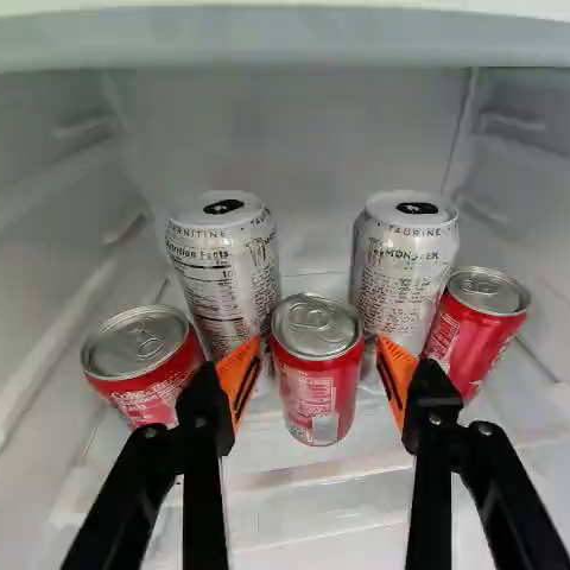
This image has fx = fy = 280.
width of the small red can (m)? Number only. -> 0.05
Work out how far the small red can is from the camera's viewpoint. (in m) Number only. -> 0.16
